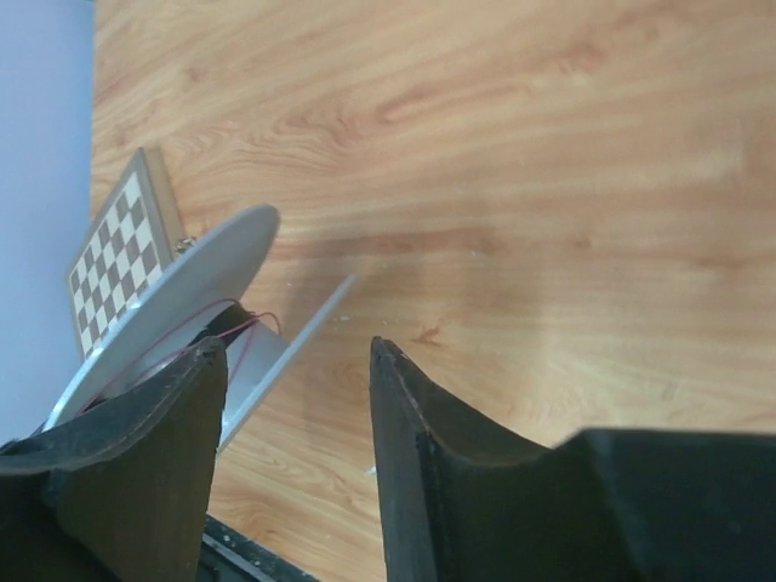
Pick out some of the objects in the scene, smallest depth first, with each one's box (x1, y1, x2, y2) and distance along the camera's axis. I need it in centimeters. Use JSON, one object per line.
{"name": "white plastic spool", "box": [42, 205, 355, 451], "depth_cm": 27.4}
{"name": "checkered chessboard box", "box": [68, 150, 172, 359], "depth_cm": 62.3}

